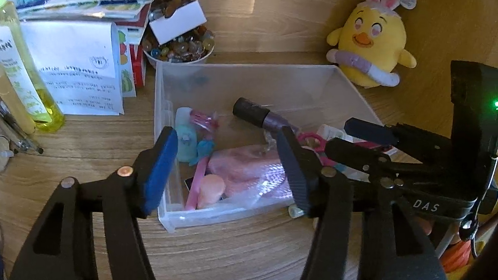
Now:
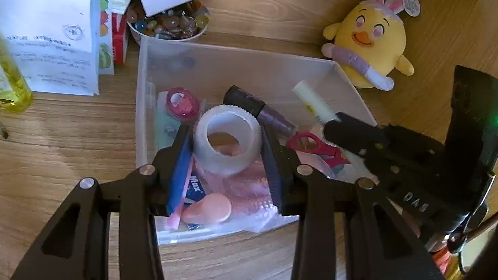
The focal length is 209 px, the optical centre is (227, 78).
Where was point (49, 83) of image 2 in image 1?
[79, 106]
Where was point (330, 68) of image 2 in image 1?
[332, 72]
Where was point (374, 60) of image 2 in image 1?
[376, 58]
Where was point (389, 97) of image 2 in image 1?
[399, 91]
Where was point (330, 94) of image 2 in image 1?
[333, 96]
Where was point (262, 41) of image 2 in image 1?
[269, 55]
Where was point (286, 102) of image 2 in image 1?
[293, 108]
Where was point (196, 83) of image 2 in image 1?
[207, 97]
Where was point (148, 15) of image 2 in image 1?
[161, 43]
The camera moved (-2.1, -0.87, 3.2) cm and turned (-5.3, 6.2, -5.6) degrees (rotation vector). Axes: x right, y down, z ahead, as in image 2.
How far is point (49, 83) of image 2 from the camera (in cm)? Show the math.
In image 1: (79, 106)
Lens distortion: too large to triangulate
Depth by eye ≈ 17.2 cm
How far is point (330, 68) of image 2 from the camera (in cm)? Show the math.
In image 1: (332, 72)
Lens distortion: too large to triangulate
Depth by eye ≈ 27.4 cm
